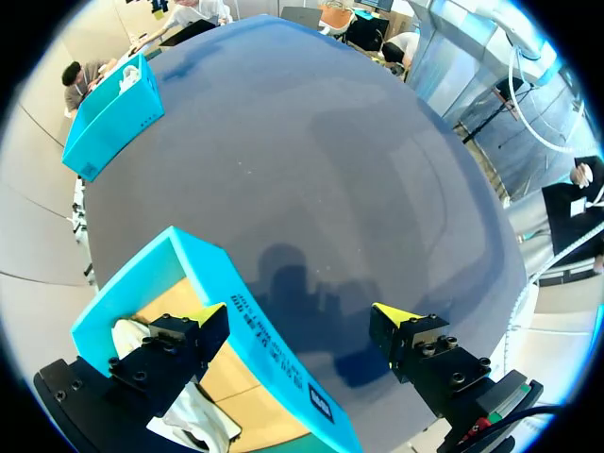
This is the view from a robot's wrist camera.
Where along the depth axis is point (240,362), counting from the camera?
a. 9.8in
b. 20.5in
a
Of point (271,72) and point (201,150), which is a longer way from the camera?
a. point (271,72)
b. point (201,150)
a
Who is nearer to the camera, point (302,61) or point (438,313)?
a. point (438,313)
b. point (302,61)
a
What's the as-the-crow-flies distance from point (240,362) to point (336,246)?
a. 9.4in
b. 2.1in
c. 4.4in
a
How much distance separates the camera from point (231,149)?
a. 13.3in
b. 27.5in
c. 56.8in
a
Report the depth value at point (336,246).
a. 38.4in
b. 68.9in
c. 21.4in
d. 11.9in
d
